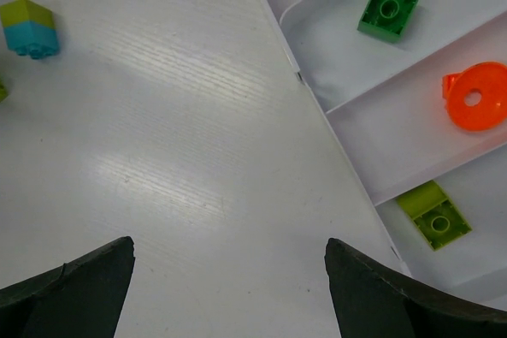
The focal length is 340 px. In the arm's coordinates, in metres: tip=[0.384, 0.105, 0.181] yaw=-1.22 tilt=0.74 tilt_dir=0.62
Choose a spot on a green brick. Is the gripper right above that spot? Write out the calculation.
Green brick: pixel (391, 15)
Spot straight below the gripper: (279, 194)
Error right in the picture ~ 0.083 m
Error up in the picture ~ 0.137 m
Picture right, in the arm's axes = (cos(yaw), sin(yaw)) = (cos(-1.22), sin(-1.22)) = (0.344, -0.939)
Picture up, in the arm's axes = (-sin(yaw), cos(yaw)) = (0.939, 0.344)
Move = error right * picture right + error up * picture up = 0.083 * (0.344, -0.939) + 0.137 * (0.939, 0.344) = (0.157, -0.031) m
New position = tip + move = (0.384, 0.105) + (0.157, -0.031) = (0.541, 0.074) m
Length of the move = sqrt(0.157**2 + (-0.031)**2) = 0.160 m
Lined up (within 0.02 m)? 0.160 >= 0.02, so no
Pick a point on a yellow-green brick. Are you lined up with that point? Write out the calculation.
Yellow-green brick: pixel (434, 215)
Spot straight below the gripper: (279, 194)
Error right in the picture ~ 0.124 m
Error up in the picture ~ -0.009 m
Picture right, in the arm's axes = (cos(yaw), sin(yaw)) = (cos(-1.22), sin(-1.22)) = (0.344, -0.939)
Picture up, in the arm's axes = (-sin(yaw), cos(yaw)) = (0.939, 0.344)
Move = error right * picture right + error up * picture up = 0.124 * (0.344, -0.939) + (-0.009) * (0.939, 0.344) = (0.034, -0.120) m
New position = tip + move = (0.384, 0.105) + (0.034, -0.120) = (0.418, -0.015) m
Length of the move = sqrt(0.034**2 + (-0.120)**2) = 0.125 m
Lined up (within 0.02 m)? 0.125 >= 0.02, so no
